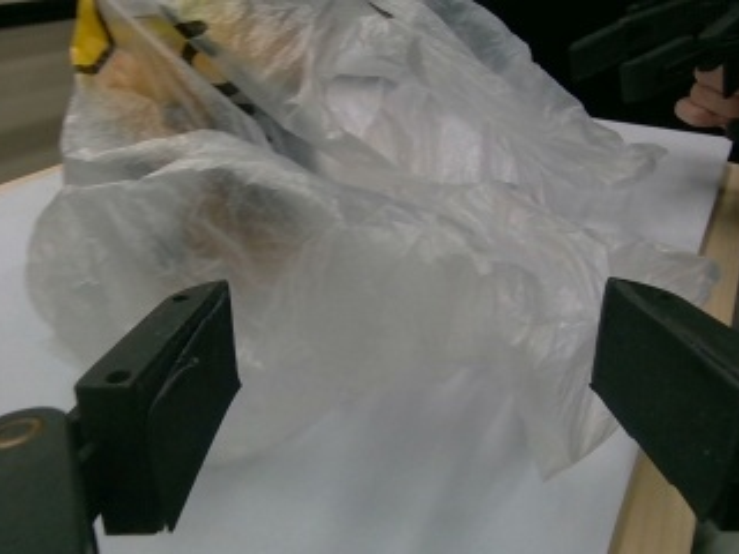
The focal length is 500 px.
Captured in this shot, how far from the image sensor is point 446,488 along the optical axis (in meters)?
0.195

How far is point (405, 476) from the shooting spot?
7.83 inches

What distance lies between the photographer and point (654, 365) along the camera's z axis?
3.11 inches

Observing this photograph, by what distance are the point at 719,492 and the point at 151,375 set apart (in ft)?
0.257

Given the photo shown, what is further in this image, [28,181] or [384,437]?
[28,181]

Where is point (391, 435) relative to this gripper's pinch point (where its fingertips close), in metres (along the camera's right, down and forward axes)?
(0.000, 0.060, 0.101)

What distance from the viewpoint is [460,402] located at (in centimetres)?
22.8

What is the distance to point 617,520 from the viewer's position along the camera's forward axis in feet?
0.623

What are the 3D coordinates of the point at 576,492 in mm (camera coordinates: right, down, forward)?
(80, 84, 193)

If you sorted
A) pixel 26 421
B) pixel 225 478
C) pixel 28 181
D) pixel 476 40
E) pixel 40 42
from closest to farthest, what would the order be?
pixel 26 421 < pixel 225 478 < pixel 476 40 < pixel 28 181 < pixel 40 42

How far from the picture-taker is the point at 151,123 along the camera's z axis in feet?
0.663

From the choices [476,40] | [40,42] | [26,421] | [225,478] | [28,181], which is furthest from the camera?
[40,42]

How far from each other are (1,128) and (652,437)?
1.763 meters

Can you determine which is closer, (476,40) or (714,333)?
(714,333)

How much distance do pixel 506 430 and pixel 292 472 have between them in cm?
9.2

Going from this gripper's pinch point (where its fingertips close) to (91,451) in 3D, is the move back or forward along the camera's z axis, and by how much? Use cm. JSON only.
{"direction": "back", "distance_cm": 4.9}

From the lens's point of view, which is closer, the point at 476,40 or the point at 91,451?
the point at 91,451

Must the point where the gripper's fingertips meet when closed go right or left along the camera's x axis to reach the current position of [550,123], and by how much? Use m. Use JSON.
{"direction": "right", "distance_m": 0.104}

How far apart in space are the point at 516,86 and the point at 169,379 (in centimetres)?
29.6

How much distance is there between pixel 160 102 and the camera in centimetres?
20.8

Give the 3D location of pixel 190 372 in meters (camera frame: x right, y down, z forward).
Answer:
(-0.028, 0.015, 0.078)

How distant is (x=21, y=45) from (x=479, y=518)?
5.683 ft

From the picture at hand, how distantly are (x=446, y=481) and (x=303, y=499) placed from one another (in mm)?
56

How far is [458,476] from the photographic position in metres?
0.199

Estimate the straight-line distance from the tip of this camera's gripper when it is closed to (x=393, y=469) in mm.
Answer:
112

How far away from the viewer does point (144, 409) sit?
0.065m

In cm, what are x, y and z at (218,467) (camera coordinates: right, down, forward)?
(-6.2, 7.8, 20.3)
